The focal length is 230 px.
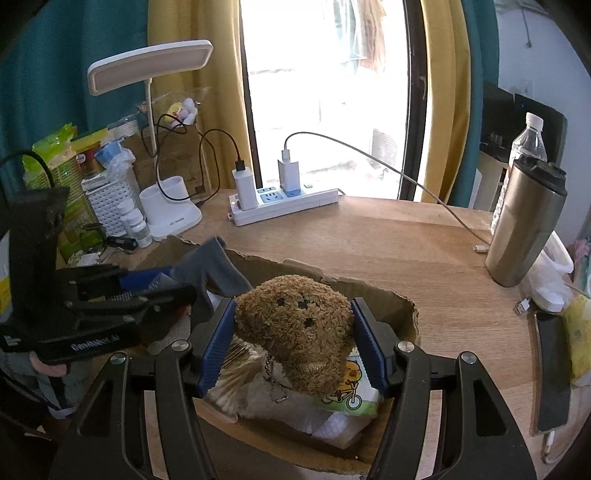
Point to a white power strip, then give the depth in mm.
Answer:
(284, 203), 374 mm

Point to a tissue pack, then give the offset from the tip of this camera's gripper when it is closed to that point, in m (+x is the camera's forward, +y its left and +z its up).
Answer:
(351, 395), offset (-0.004, -0.039, -0.068)

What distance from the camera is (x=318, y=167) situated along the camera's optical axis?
203.0 cm

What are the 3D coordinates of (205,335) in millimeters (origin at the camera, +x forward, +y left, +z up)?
(85, 36, -39)

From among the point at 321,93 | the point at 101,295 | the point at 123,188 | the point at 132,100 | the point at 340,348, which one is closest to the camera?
the point at 340,348

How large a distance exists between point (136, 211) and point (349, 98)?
157.6cm

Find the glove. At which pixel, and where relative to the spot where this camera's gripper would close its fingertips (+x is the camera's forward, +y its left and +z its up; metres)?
[218,266], offset (0.044, 0.059, 0.017)

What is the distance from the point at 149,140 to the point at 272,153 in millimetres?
1614

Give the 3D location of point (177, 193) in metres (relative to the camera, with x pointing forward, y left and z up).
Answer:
(0.375, 0.211, 0.088)

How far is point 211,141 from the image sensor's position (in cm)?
46.0

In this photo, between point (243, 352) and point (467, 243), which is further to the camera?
point (467, 243)

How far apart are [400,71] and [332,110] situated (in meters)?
0.732

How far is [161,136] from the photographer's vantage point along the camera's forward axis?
1.063 feet

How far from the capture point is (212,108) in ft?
1.443

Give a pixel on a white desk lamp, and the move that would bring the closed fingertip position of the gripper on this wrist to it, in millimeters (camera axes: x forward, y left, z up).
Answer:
(166, 211), offset (243, 232, 92)

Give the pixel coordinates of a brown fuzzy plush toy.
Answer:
(296, 325)

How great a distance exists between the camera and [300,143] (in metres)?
1.891

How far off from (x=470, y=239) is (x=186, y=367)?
40.1 centimetres

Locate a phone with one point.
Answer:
[554,369]

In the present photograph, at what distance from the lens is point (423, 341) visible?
18.3 centimetres

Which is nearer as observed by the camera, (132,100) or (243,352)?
(243,352)

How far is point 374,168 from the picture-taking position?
1850mm

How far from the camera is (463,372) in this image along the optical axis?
0.053 meters
